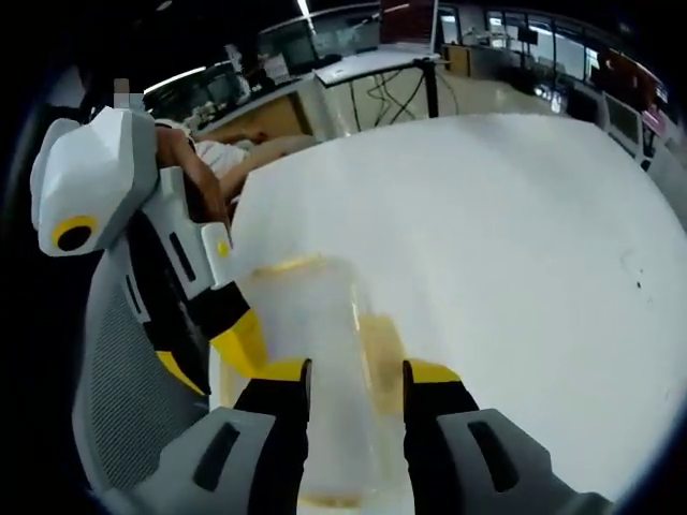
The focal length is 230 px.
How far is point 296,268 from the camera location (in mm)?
264

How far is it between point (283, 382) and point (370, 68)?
20.43 inches

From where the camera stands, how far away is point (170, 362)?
0.11 meters

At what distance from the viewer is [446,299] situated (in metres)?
0.20

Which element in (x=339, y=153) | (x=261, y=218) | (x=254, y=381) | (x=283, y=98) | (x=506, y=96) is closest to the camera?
(x=254, y=381)

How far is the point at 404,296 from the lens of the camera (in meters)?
0.21

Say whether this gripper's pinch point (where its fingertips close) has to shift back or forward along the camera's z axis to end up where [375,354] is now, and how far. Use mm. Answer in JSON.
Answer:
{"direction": "forward", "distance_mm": 60}

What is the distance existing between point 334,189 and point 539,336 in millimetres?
326

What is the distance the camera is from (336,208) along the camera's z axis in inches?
12.03

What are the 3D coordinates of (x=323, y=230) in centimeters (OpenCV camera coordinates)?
(-3.6, -4.0, 28.8)

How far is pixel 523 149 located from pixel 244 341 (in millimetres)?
492

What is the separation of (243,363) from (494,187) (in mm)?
340

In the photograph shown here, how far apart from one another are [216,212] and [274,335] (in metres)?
0.15

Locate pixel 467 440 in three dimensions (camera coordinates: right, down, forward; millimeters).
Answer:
(31, 49, 41)

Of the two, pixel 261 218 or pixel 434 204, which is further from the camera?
pixel 261 218

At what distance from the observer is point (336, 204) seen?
0.31 metres

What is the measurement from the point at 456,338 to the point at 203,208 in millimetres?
215

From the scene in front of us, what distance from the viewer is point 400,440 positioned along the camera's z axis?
0.457 ft

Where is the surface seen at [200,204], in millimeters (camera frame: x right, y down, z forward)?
(-90, -34, 110)

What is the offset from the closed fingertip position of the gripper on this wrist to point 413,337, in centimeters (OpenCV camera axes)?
(4.3, 1.1, 6.0)

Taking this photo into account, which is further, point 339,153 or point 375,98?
point 375,98

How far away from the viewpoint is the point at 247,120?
1.45 m

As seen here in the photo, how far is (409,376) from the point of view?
92 millimetres

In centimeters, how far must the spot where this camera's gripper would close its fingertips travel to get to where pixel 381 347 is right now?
6.7

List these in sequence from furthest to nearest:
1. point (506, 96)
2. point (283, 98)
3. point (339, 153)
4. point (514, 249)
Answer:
point (506, 96)
point (283, 98)
point (339, 153)
point (514, 249)

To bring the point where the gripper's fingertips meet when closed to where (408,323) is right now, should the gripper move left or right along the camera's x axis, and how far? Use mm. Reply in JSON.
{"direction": "right", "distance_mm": 40}

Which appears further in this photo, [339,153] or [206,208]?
[339,153]
